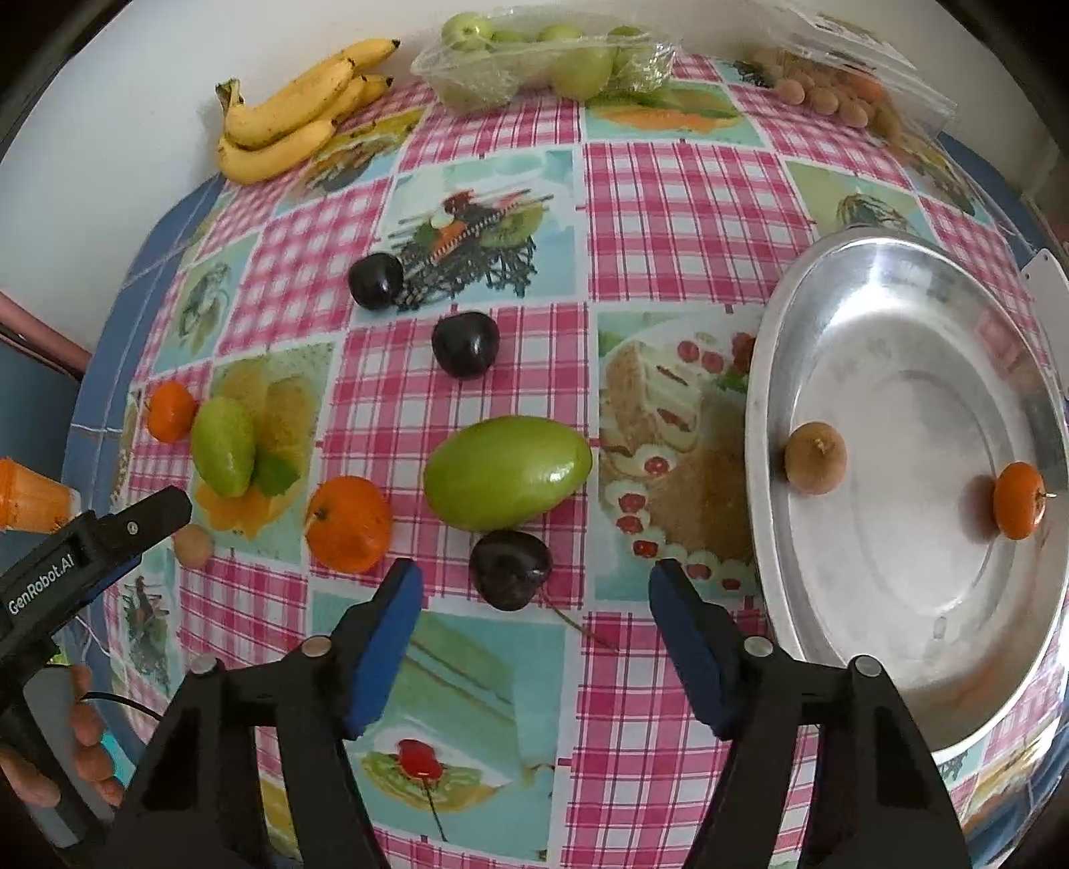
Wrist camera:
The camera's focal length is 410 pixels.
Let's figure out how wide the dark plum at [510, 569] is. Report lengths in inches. Somewhere near 1.0 in.
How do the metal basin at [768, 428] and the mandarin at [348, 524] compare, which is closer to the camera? The closer one is the metal basin.
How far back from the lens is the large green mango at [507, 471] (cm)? Depth: 12.6 cm.
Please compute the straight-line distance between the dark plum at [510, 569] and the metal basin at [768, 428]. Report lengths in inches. Around 3.7 in.
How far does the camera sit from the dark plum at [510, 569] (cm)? 13.0 cm.
